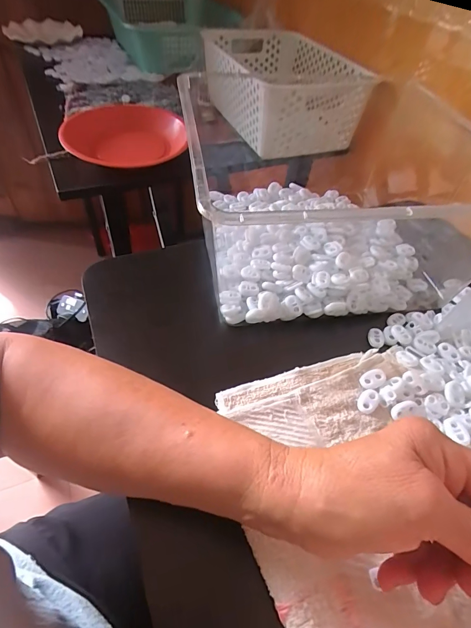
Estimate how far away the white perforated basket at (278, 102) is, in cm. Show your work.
Endpoints: (207, 80), (378, 80)
Physical span ≈ 31.9 cm
Apparent span = 378 - 207 = 171 px
Focal length ≈ 360 px
Depth = focal length * physical span / apparent span = 360 * 31.9 / 171 = 67.2 cm
